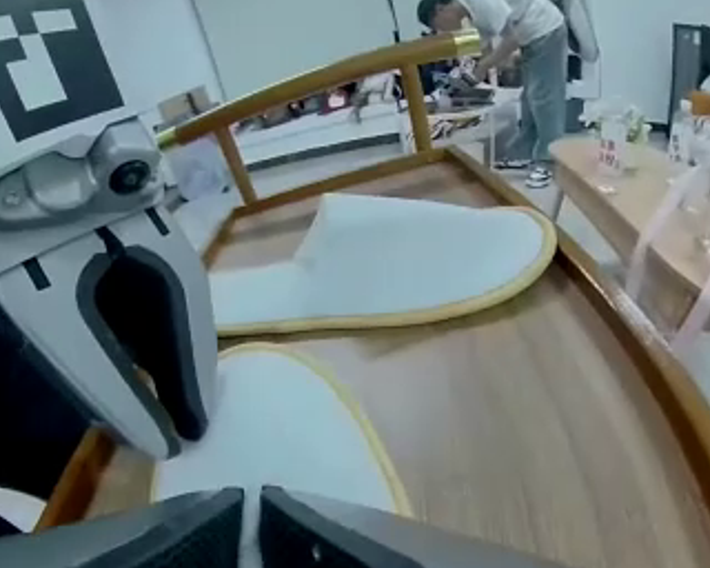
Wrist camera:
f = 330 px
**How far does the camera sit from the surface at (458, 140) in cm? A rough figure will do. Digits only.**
228

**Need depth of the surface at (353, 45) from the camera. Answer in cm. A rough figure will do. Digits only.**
309

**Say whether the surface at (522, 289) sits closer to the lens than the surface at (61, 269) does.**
no

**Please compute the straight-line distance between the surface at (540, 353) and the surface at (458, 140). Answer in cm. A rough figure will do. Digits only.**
242

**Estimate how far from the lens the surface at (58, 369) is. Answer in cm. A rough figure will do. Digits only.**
9

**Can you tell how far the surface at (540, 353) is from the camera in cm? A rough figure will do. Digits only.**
16

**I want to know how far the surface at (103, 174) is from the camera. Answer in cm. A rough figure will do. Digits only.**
10

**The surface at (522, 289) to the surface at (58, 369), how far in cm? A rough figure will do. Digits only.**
23

